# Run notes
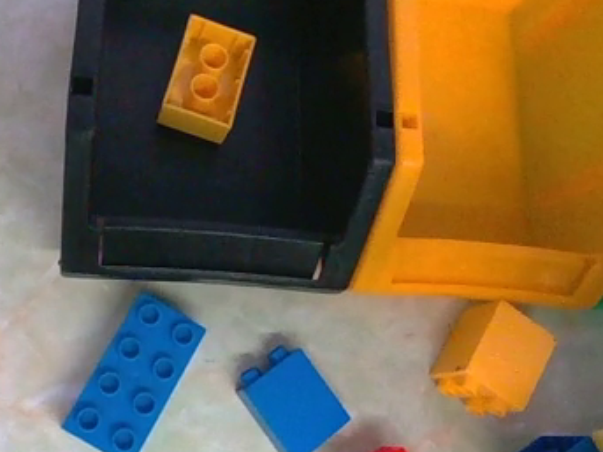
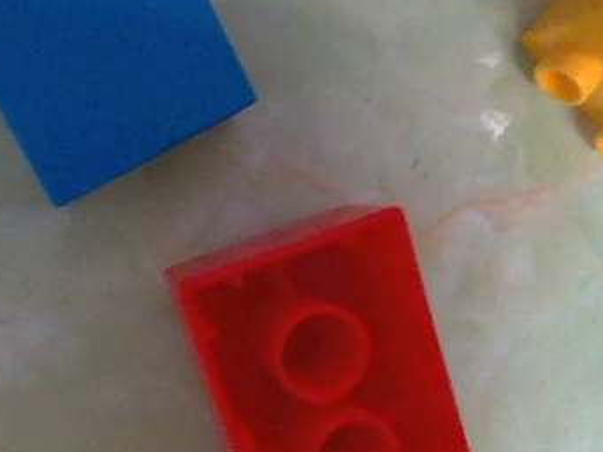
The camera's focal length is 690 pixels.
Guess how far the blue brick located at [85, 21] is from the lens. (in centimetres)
8.9 cm
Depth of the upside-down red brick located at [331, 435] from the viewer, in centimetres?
9.7 cm
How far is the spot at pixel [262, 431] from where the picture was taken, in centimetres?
9.3 cm
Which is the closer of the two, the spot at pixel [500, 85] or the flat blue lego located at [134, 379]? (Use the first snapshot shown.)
the flat blue lego located at [134, 379]
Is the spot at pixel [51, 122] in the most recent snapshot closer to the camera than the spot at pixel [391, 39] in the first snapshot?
yes
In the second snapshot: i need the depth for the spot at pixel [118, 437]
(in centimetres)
10.7 cm
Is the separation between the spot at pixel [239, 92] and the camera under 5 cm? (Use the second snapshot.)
no
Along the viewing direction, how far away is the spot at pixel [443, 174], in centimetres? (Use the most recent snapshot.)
12.2 cm
